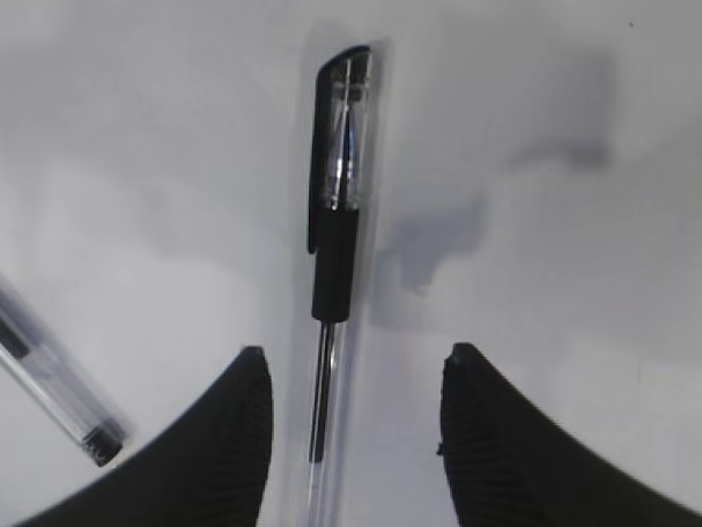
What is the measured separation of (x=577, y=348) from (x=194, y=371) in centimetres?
10.7

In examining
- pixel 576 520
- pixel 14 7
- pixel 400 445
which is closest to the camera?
pixel 576 520

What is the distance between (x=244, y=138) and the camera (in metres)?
0.144

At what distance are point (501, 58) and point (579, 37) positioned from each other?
19 millimetres

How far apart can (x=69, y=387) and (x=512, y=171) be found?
0.444 ft

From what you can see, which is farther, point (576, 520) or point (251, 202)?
point (251, 202)

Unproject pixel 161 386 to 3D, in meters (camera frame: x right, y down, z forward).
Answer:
(-0.054, 0.035, 0.163)

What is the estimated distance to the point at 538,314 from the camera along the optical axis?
15.6 cm

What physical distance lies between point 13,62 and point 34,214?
38mm

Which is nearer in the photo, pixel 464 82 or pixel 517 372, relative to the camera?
pixel 464 82

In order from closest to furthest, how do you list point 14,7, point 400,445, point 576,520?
point 576,520 → point 14,7 → point 400,445

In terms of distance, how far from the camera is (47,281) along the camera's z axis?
0.510 ft

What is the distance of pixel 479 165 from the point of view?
145 mm

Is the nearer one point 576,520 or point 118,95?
point 576,520

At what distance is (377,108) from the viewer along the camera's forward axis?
14.2 centimetres

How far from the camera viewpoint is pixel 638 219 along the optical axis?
0.148m

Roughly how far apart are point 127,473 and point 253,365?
0.110 ft

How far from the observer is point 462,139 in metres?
0.143

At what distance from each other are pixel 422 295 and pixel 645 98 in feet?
0.245

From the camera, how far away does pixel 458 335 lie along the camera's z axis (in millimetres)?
158

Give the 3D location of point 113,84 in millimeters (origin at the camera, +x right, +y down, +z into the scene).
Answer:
(-59, -44, 141)

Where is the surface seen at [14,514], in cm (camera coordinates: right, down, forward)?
(-10.2, 7.6, 17.6)

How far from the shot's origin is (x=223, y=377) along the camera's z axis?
10.2 cm
